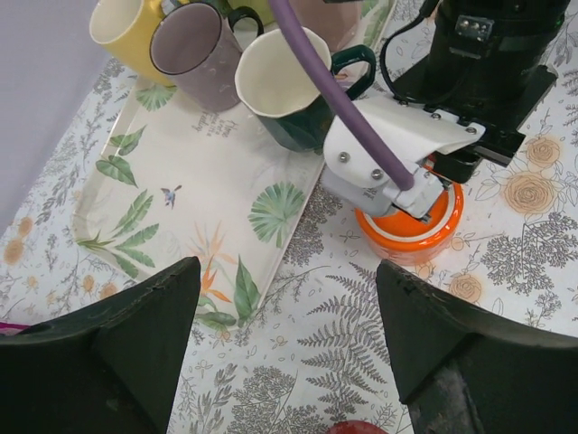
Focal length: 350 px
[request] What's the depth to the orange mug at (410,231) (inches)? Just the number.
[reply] 10.5
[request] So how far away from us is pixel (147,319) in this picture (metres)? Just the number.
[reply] 0.095
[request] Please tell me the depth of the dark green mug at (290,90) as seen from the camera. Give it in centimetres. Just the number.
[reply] 33.2
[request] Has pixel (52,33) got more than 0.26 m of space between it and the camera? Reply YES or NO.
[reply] YES
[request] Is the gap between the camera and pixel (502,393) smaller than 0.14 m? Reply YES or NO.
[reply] YES
